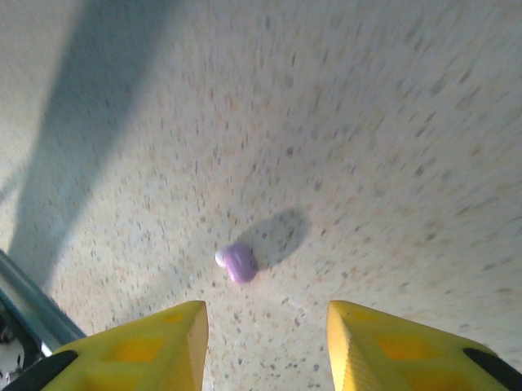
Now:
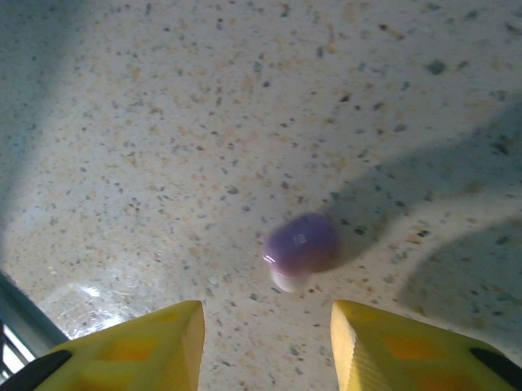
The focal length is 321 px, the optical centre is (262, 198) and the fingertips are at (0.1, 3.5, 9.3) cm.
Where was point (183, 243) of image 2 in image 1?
[174, 256]
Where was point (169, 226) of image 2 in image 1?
[167, 246]
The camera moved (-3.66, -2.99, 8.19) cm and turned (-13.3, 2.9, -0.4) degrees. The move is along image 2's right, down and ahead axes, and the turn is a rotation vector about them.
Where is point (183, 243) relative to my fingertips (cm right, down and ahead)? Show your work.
In image 1: (174, 256)
Lens distortion: small
Corrected for the turn = (174, 256) rotated by (13.3, -2.9, 0.4) degrees = (157, 180)
Disparity in y = 180 - 243 = -63 px
Pixels from centre = 180 - 198 = -18 px
Depth = (focal length * move down - pixels from centre * move ahead) / disparity = (321 * (-2.99) - (-18) * 8.19) / (-63) = (-959.79 - (-147.42)) / (-63) = -812.37 / (-63) = 12.9 cm
Right of the camera = (x - centre x) * depth / focal length = (183 - 262) * 12.9 / 321 = -3.2 cm
Down from the camera = (y - centre y) * depth / focal length = (243 - 198) * 12.9 / 321 = 1.8 cm
Offset = (right, down, depth) - fingertips = (-3.2, 1.8, 12.9) - (0.1, 3.5, 9.3) = (-3.3, -1.7, 3.6) cm
Between the fingers? no
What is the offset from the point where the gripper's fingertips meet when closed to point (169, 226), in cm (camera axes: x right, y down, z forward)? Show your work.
In image 1: (167, 246)
Lens distortion: small
Corrected for the turn = (167, 246) rotated by (13.3, -2.9, 0.4) degrees = (150, 170)
Disparity in y = 170 - 226 = -56 px
Pixels from centre = 170 - 198 = -28 px
Depth = (focal length * move down - pixels from centre * move ahead) / disparity = (321 * (-2.99) - (-28) * 8.19) / (-56) = (-959.79 - (-229.32)) / (-56) = -730.47 / (-56) = 13.0 cm
Right of the camera = (x - centre x) * depth / focal length = (169 - 262) * 13.0 / 321 = -3.8 cm
Down from the camera = (y - centre y) * depth / focal length = (226 - 198) * 13.0 / 321 = 1.1 cm
Offset = (right, down, depth) - fingertips = (-3.8, 1.1, 13.0) - (0.1, 3.5, 9.3) = (-3.9, -2.4, 3.7) cm
Between the fingers? no
